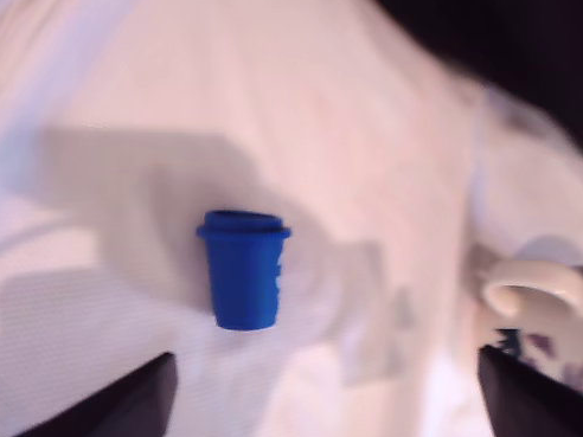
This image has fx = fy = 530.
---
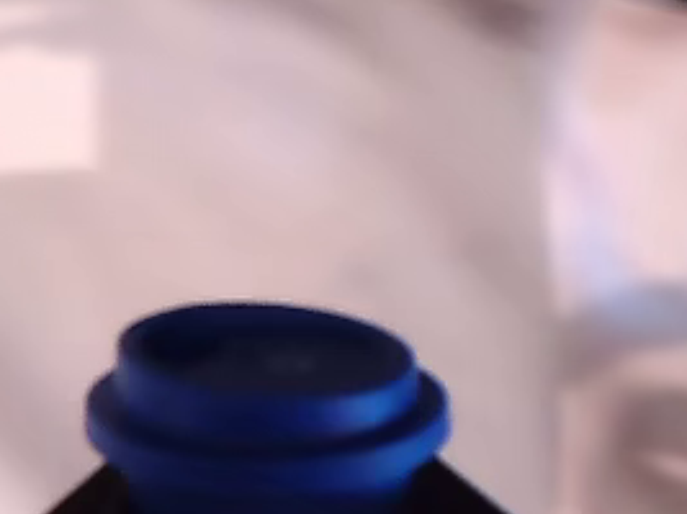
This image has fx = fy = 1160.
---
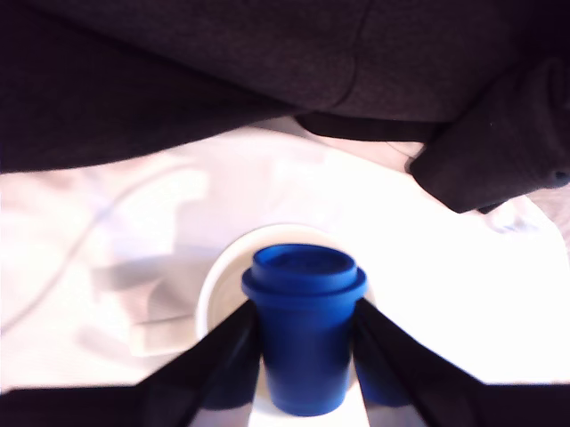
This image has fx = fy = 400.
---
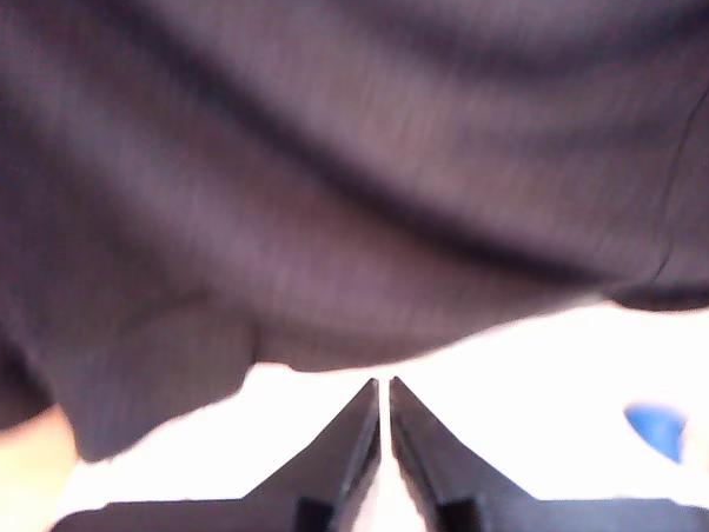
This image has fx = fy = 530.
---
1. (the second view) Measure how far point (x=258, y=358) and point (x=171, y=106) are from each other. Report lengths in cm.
8.8
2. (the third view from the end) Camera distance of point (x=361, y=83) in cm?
21.1
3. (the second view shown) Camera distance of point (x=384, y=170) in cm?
21.2
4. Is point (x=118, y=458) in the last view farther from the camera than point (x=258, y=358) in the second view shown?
Yes
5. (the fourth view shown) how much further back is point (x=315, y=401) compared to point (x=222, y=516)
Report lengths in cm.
31.7
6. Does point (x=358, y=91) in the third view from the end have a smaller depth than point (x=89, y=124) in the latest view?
Yes
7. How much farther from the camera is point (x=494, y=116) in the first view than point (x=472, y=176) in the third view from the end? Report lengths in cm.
10.6
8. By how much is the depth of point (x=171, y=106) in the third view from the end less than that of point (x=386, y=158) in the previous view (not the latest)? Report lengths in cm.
9.4
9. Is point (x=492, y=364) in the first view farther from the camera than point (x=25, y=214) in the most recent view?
No
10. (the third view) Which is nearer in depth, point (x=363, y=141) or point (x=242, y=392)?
point (x=242, y=392)
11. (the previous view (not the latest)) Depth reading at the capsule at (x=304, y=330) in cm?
10.5
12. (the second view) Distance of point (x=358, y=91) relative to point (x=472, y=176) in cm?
2.6
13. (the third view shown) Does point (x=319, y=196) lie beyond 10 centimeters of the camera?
Yes
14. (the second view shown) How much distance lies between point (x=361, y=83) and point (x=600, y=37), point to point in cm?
5.0
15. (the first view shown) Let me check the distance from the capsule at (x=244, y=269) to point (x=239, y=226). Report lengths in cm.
1.7
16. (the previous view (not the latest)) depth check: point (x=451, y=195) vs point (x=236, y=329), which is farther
point (x=451, y=195)
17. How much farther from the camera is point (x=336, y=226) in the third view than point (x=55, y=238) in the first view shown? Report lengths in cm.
7.6
